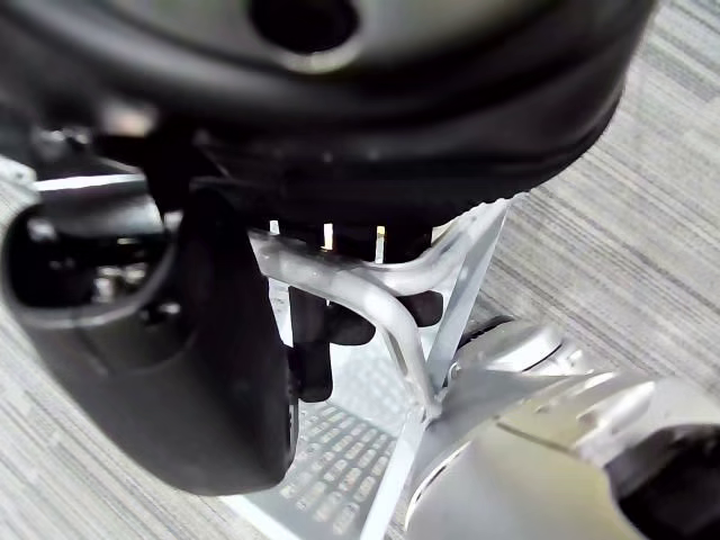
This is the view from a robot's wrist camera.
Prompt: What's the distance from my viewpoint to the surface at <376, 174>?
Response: 5.4 cm.

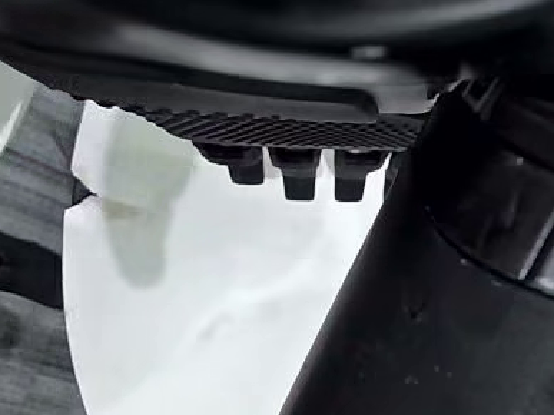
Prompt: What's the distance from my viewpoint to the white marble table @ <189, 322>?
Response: 29.6 cm.

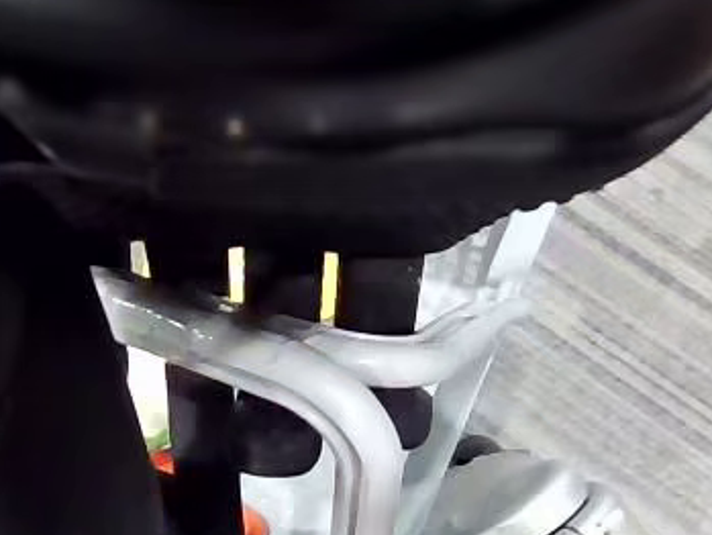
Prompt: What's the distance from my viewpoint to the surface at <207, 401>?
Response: 10.4 cm.

